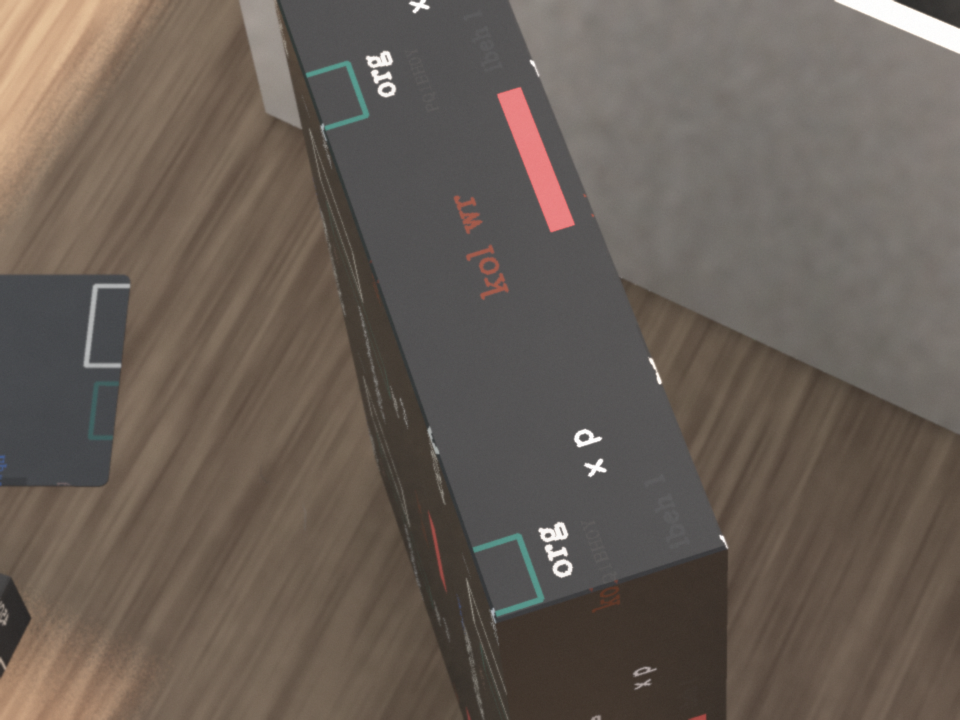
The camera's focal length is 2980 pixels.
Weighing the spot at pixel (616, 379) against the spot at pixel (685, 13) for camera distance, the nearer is the spot at pixel (616, 379).
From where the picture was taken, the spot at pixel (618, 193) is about 101.9 cm away.
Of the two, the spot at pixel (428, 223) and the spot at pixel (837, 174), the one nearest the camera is the spot at pixel (428, 223).
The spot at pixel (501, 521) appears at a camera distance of 71.1 cm.
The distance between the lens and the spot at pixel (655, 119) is 96.4 cm.
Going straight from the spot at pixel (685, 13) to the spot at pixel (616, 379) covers 20.9 cm.
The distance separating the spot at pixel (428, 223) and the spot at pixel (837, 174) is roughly 22.0 cm.
